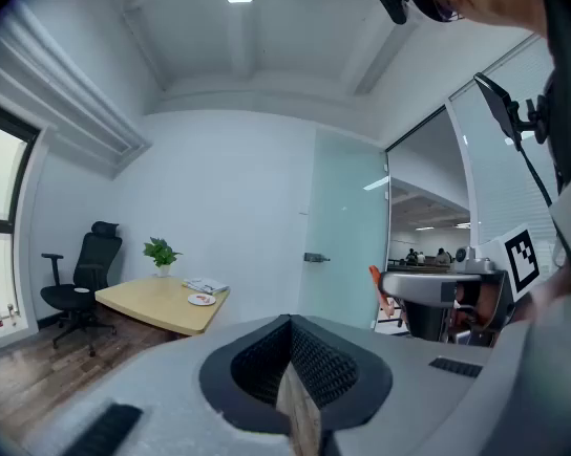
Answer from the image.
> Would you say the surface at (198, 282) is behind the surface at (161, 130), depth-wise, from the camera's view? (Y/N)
N.
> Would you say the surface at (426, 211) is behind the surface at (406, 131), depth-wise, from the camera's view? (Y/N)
Y.
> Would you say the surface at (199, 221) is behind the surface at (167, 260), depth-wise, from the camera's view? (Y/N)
Y.
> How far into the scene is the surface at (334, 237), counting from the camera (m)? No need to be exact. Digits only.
1.5
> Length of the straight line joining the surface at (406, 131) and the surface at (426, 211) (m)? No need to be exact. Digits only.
1.9
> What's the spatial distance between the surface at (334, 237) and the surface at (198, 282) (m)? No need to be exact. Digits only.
1.2
